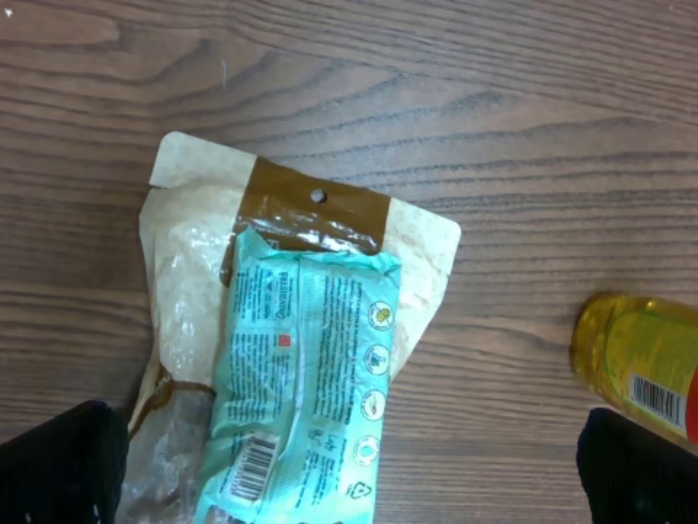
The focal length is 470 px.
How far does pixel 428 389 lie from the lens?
0.26 meters

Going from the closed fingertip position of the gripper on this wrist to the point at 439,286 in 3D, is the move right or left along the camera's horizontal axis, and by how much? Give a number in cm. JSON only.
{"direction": "right", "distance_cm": 4.9}

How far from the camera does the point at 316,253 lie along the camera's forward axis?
0.21m

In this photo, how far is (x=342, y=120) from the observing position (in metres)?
0.23

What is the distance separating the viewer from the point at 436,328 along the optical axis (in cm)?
25.7

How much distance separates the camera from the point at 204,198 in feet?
0.69

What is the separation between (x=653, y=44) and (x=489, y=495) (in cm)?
27.1

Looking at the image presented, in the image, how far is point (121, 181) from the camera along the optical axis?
219 mm

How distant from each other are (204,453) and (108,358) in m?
0.07

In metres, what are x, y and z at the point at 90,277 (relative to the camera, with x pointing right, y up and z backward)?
(-0.122, -0.007, -0.222)

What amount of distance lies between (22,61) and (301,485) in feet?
0.72

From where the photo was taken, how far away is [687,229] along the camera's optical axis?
276mm

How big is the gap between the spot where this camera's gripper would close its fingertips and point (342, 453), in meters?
0.11

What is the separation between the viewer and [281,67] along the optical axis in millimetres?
224

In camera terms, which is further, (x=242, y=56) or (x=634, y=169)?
(x=634, y=169)

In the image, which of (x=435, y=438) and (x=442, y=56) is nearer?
(x=442, y=56)

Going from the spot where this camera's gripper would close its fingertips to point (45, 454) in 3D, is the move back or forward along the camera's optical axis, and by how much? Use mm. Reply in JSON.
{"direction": "back", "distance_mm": 21}

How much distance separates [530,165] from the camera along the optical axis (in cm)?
25.3

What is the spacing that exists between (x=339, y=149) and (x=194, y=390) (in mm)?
131

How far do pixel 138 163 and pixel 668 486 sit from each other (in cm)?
22.3

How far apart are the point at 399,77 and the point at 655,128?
0.493 feet

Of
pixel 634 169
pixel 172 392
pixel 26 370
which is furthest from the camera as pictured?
pixel 634 169

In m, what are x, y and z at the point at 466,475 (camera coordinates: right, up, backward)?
(0.068, -0.124, -0.274)

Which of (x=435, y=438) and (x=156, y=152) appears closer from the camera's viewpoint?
(x=156, y=152)

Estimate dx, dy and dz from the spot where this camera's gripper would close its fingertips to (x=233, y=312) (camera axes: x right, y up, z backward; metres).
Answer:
(-0.048, 0.013, -0.106)

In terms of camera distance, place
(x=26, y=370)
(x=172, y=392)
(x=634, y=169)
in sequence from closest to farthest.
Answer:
(x=172, y=392) → (x=26, y=370) → (x=634, y=169)

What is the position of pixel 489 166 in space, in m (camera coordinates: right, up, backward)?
(0.074, 0.050, -0.250)
